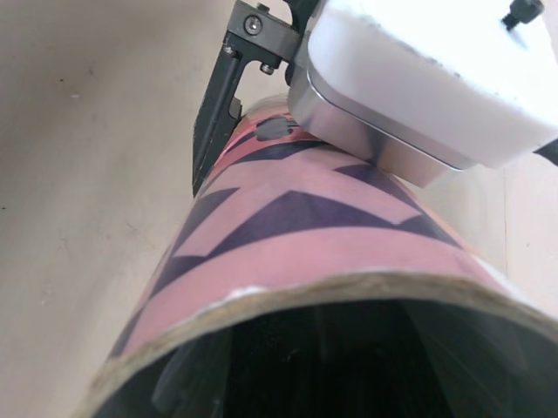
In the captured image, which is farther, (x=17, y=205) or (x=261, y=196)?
(x=17, y=205)

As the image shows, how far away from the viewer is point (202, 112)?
0.121m

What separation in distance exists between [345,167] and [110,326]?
0.128 metres

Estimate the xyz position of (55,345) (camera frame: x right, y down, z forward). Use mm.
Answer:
(-90, 54, 135)

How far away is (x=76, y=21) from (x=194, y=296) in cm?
18.8

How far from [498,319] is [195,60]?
0.194 m

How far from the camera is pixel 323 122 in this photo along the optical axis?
2.84 inches

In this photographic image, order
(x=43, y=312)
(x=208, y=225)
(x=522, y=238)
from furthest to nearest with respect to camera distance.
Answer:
(x=522, y=238) → (x=43, y=312) → (x=208, y=225)

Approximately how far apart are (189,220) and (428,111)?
0.051m

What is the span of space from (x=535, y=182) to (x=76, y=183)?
14.45 inches

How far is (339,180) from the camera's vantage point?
2.48 inches

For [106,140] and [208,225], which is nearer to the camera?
[208,225]

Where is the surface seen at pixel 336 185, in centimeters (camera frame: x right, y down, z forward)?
(1.0, -0.5, 6.1)

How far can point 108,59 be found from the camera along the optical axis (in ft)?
0.564

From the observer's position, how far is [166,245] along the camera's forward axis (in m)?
0.163

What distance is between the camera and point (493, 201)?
0.279 m

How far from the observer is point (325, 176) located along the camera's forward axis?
0.210 ft

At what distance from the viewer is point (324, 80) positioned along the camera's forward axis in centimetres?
6.6

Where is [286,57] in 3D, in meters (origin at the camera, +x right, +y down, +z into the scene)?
(0.002, -0.047, 0.104)

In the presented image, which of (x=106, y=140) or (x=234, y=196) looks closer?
(x=234, y=196)

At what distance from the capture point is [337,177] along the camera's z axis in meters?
0.064

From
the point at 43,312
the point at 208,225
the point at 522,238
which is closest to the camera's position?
the point at 208,225

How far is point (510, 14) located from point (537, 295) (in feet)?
0.942
